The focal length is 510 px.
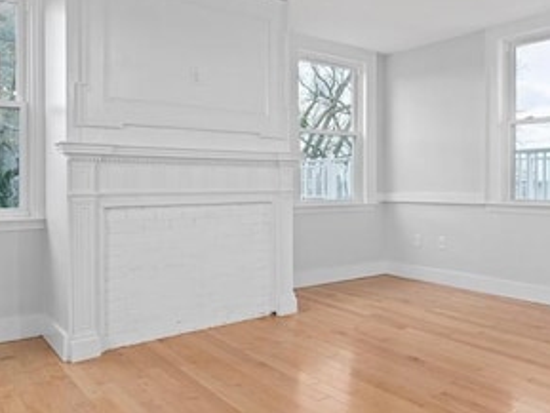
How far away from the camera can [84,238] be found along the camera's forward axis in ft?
10.2

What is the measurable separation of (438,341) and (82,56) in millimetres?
2758

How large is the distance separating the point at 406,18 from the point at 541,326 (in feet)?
8.78

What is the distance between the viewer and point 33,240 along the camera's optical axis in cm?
353

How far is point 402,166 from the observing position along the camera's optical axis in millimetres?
5307

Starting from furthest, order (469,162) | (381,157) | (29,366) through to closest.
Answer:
1. (381,157)
2. (469,162)
3. (29,366)

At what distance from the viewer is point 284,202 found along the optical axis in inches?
155

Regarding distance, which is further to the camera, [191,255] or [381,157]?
[381,157]

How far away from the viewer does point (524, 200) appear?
4213 mm

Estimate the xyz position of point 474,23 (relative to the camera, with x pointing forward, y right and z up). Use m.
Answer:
(4.27, 1.79, 1.63)

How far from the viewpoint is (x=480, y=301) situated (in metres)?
4.13

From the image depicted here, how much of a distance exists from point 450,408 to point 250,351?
1265 millimetres

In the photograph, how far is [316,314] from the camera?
3883 millimetres

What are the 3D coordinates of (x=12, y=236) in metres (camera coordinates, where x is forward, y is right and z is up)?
(3.47, -1.64, -0.18)

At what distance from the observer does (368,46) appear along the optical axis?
511 cm

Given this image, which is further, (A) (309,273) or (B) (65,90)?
(A) (309,273)

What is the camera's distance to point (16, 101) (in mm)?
3471

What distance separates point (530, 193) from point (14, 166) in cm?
399

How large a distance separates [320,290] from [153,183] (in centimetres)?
208

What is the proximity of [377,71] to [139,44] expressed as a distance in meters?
2.93

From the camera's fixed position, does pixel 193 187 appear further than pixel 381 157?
No

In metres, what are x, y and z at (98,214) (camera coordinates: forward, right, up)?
(3.14, -1.01, -0.03)

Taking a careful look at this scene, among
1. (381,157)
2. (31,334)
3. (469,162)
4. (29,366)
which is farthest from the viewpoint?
(381,157)
